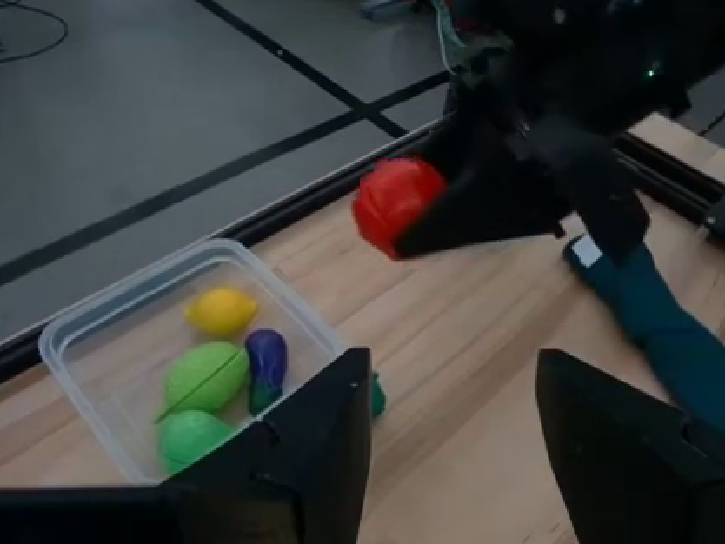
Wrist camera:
Query: Is point (183,379) in front of point (496,357), as seen from the camera?
Result: Yep
Query: How far back from the lens is point (145,54) in inches?
Result: 100.2 inches
Query: Who's closer to the camera, point (108,463) or point (438,334)?
Result: Point (108,463)
Query: Report the depth value at point (211,146). Measure in inches.
Result: 83.7 inches
